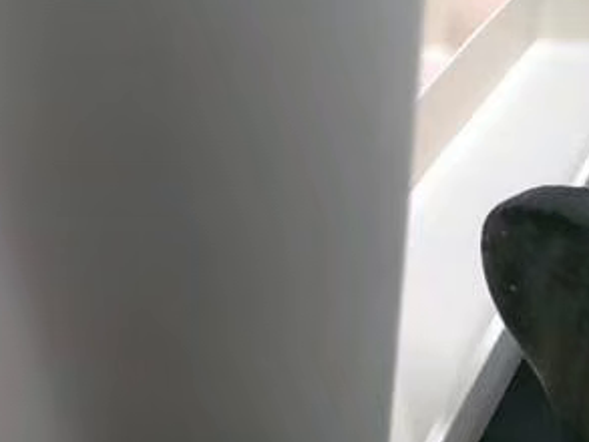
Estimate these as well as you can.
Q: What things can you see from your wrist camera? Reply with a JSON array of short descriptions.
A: ["large smooth grey surface", "dark rounded fingertip-like object", "white surface with raised edges"]
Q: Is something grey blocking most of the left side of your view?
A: Yes, a smooth grey surface.
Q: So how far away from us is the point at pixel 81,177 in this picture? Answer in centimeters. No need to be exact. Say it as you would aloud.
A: Five centimetres
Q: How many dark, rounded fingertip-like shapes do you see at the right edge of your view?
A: I see one dark, rounded shape there.
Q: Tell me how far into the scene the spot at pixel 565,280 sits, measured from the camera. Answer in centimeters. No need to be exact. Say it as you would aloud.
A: Nine centimetres
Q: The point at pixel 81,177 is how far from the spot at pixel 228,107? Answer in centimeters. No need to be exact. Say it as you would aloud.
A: One centimetre
